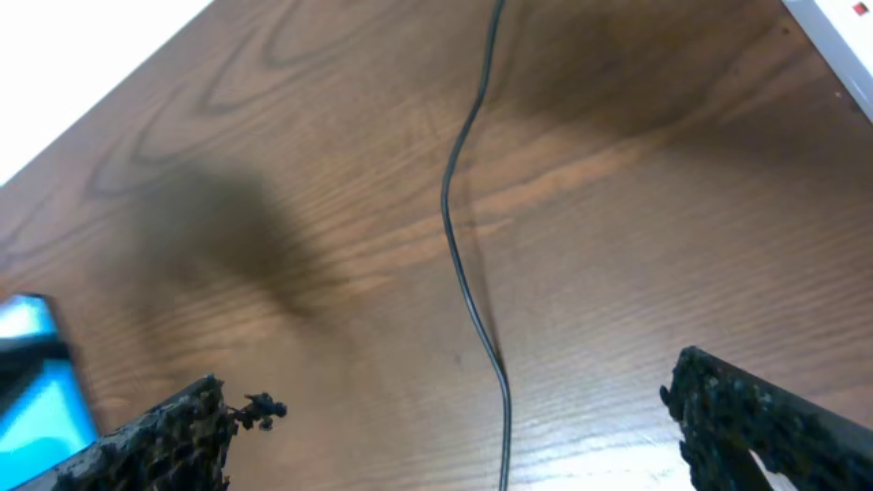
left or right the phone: left
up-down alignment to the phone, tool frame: 10 centimetres down
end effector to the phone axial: 9 centimetres
